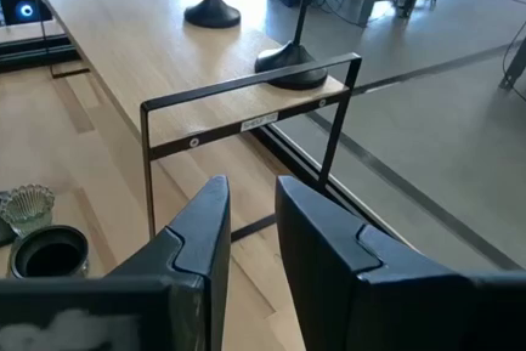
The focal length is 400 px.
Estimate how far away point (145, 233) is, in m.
0.39
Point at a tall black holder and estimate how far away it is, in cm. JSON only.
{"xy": [213, 15], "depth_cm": 45.7}
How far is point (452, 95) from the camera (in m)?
2.44
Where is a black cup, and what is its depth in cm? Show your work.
Location: (50, 253)
Opposite edges: (12, 252), (88, 252)
Size in the image = 88 - 12 = 76 px
True size: about 3.3 cm
Distance from the camera = focal length * true size / size in the image = 400 * 3.3 / 76 = 17.4 cm
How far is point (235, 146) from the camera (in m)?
0.52
